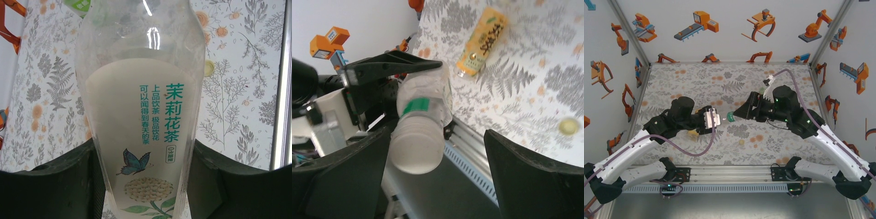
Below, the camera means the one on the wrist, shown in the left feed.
Operator: Estimate how far from the lens the pale yellow cap @ (x=209, y=68) is.
Robot: 361 millimetres.
Operator: Estimate how far from the lens the point at (x=235, y=47) is.
Robot: 347 millimetres.
Operator: Estimate how far from the lens the point at (x=147, y=108) is.
Robot: 75 millimetres.
Operator: Estimate how far from the lens the white-green label @ (x=141, y=115) is.
Robot: 76 millimetres.
Operator: Estimate how far from the lens the point at (x=58, y=84) is.
Robot: 507 millimetres.
Operator: Estimate how far from the lens the point at (x=34, y=97) is.
Robot: 538 millimetres.
Operator: how far the pale yellow cap @ (x=209, y=68) from the white-green label @ (x=141, y=115)
Robot: 322 millimetres.
Operator: From the camera, how far is the point at (x=11, y=191)?
Robot: 41 millimetres.
